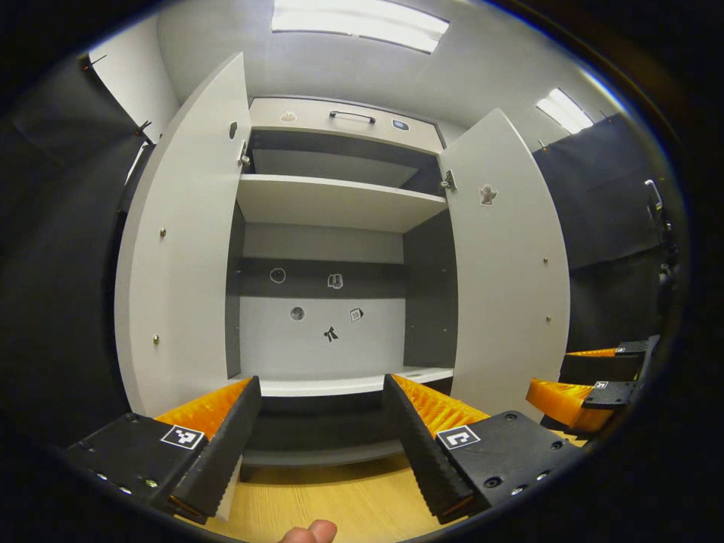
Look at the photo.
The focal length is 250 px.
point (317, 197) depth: 42.4 cm
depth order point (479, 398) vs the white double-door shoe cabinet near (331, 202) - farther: The white double-door shoe cabinet near (331, 202)
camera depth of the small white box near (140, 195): Small white box not visible
